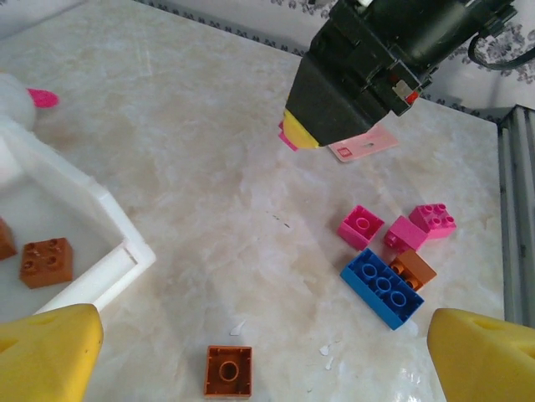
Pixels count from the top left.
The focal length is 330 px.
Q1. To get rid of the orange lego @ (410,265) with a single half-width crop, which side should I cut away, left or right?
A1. right

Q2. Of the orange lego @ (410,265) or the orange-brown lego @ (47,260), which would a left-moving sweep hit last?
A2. the orange-brown lego

